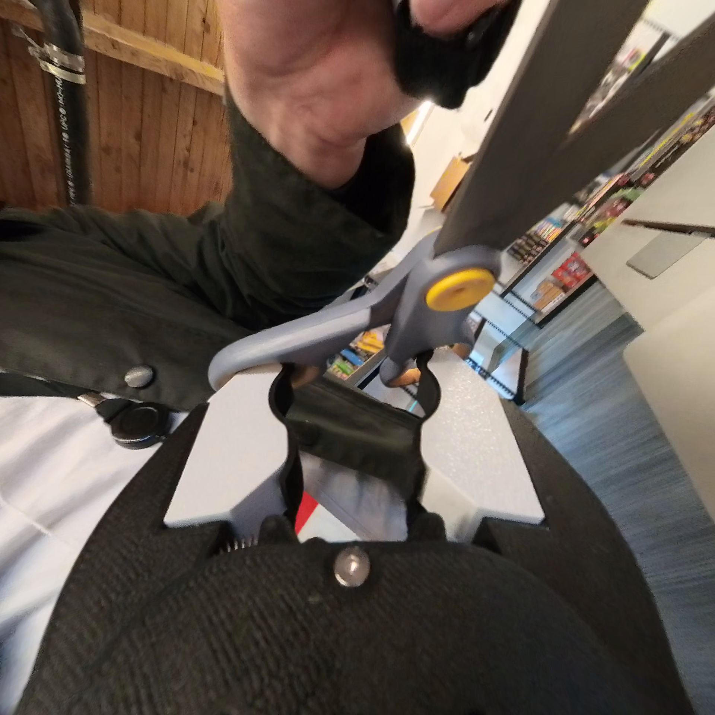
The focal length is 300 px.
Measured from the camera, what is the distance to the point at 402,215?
7.78 inches

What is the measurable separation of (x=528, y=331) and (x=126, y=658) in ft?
15.655

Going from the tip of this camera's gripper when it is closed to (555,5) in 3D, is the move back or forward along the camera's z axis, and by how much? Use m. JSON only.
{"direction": "back", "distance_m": 0.109}

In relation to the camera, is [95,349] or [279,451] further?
[95,349]

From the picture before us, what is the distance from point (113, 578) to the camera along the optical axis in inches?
2.06

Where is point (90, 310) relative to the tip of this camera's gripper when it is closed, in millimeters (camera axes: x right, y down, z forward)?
(-222, -26, 98)

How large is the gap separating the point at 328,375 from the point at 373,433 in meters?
0.088

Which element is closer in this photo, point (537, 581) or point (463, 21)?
point (537, 581)

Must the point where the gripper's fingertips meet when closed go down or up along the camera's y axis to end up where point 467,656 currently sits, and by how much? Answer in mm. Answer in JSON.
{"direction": "down", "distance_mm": 54}

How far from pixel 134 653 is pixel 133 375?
230 mm

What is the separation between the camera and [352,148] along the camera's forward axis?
0.469 ft

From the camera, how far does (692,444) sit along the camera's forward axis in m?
0.243

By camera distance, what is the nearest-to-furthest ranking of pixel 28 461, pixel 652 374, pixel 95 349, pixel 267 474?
pixel 267 474
pixel 28 461
pixel 95 349
pixel 652 374

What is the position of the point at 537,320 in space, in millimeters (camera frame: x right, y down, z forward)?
(2352, -485, 3927)

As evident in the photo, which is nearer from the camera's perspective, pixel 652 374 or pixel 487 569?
pixel 487 569

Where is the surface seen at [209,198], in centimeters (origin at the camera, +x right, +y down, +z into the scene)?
(-144.3, -155.6, 293.3)

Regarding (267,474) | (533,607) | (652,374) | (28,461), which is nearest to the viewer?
(533,607)

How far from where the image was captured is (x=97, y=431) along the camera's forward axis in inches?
8.13

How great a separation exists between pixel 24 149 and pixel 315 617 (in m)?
2.844

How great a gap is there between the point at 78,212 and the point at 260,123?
12.82 inches

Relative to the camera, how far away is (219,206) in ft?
1.102

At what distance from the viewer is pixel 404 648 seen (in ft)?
0.137

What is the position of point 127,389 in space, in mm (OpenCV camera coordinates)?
(-171, 24, 223)

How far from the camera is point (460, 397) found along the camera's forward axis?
9.2cm

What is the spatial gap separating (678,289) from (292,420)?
2.180ft

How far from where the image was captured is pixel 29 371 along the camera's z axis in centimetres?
21.0

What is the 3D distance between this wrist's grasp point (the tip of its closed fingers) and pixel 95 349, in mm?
215
